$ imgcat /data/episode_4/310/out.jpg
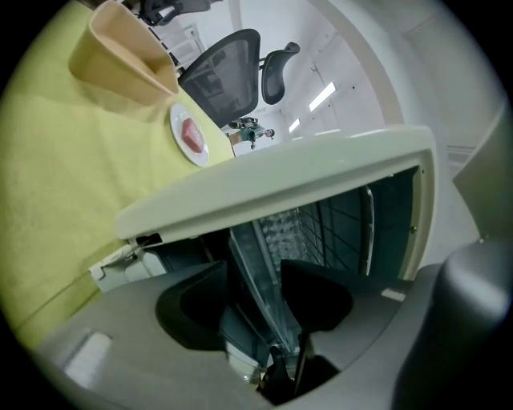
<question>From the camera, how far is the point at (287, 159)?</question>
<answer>4.4cm</answer>
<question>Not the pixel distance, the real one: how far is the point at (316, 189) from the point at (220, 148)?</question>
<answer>53.3cm</answer>
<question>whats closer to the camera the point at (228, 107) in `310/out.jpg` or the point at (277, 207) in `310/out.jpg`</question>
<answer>the point at (277, 207) in `310/out.jpg`</answer>
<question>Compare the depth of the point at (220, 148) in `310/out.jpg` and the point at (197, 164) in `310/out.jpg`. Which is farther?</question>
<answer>the point at (220, 148) in `310/out.jpg`</answer>
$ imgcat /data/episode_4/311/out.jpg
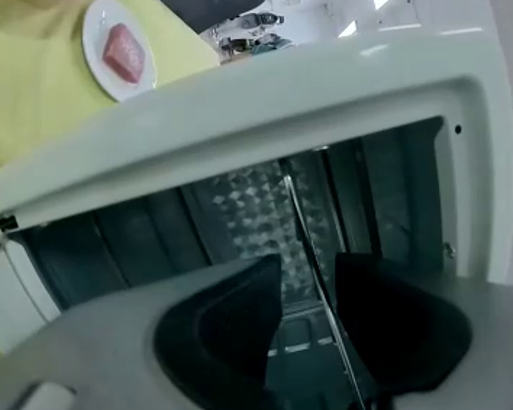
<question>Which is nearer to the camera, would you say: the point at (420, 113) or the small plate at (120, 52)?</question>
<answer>the point at (420, 113)</answer>
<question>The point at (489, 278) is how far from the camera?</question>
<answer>6.7cm</answer>
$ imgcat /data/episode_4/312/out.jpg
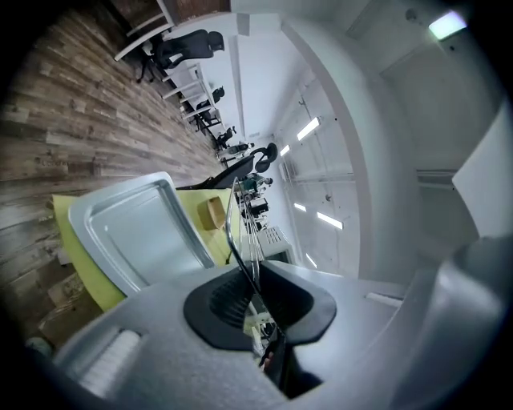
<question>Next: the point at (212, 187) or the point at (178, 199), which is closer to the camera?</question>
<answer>the point at (178, 199)</answer>
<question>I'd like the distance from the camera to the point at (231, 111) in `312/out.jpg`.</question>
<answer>324.4cm</answer>
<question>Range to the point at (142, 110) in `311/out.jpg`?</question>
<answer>6.8cm</answer>
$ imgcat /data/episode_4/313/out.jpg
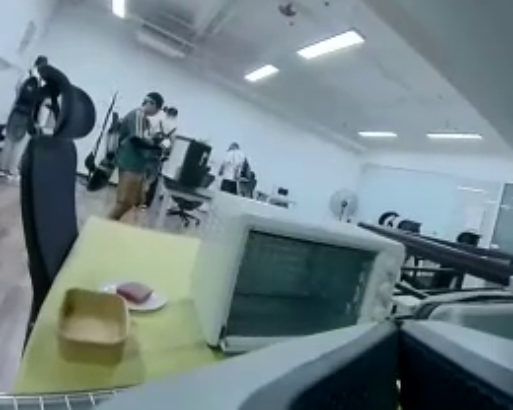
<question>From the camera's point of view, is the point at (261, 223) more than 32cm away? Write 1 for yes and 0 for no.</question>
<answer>1</answer>
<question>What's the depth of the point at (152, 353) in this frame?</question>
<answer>53.3cm</answer>
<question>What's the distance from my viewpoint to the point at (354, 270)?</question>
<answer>72.4cm</answer>
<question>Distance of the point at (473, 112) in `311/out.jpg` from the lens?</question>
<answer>4.9cm</answer>
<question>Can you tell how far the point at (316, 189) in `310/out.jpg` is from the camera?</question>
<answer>6.1cm</answer>
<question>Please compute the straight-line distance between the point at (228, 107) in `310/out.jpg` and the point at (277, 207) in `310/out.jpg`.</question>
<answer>65.6cm</answer>
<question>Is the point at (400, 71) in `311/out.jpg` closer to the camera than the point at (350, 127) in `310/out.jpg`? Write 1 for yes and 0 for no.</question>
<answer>1</answer>
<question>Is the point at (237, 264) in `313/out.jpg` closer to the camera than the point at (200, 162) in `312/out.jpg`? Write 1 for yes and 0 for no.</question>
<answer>1</answer>
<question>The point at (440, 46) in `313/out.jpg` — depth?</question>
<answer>136.9cm</answer>
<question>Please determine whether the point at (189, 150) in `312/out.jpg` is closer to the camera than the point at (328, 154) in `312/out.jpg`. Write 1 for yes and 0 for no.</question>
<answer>1</answer>
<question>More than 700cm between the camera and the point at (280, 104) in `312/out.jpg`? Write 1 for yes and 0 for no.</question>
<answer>0</answer>
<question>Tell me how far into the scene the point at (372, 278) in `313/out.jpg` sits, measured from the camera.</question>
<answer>66.6cm</answer>
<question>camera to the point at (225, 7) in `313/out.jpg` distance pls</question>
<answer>419.3cm</answer>
